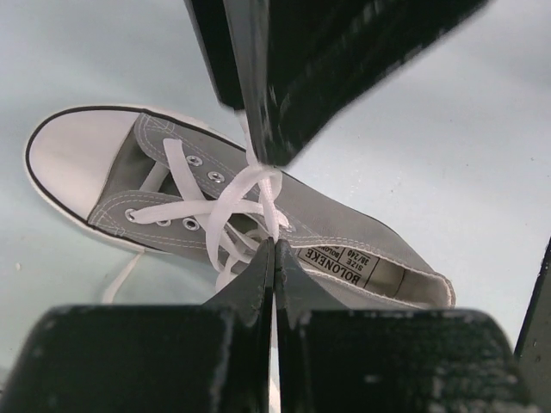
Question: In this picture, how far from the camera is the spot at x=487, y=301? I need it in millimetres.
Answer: 259

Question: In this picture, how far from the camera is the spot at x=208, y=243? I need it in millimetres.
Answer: 159

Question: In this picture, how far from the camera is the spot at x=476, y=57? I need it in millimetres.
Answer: 270

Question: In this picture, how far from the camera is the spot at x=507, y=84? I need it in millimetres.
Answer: 272

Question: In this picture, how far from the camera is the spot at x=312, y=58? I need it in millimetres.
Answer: 89

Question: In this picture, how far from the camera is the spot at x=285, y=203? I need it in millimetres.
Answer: 189

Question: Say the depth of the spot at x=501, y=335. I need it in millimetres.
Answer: 33

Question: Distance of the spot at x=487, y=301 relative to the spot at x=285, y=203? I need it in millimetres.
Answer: 189

